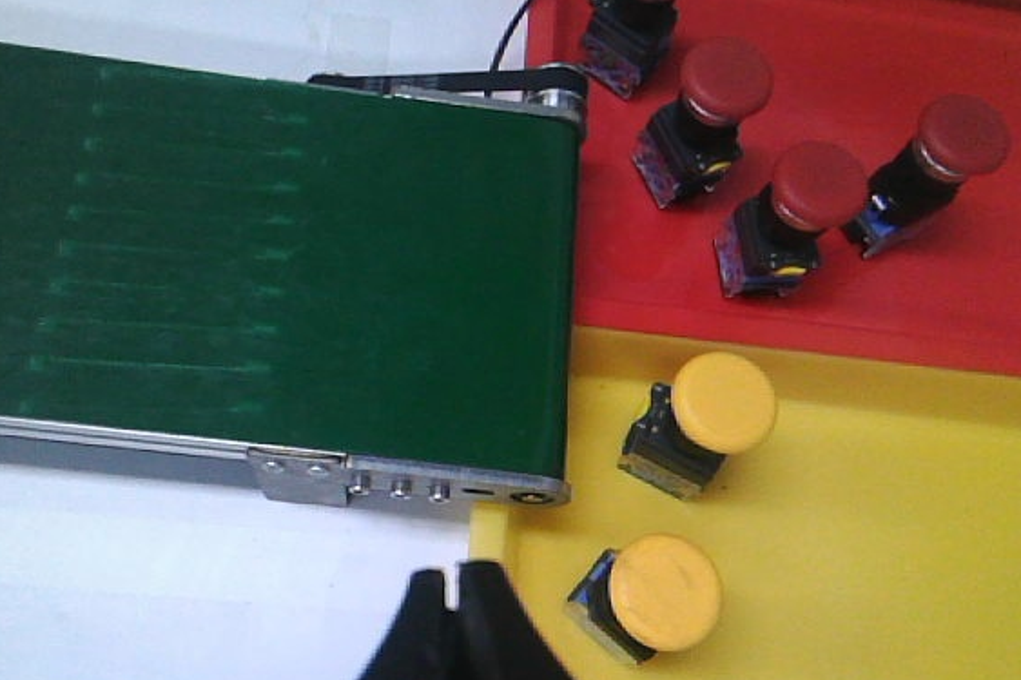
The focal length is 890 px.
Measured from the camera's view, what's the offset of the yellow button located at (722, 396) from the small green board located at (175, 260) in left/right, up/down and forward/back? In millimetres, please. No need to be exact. 197 millimeters to the right, then 49 millimeters down, then 5 millimeters back
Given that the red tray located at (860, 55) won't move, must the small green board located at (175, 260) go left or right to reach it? right
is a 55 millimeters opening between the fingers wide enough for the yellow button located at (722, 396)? yes
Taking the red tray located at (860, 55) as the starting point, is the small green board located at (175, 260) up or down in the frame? down
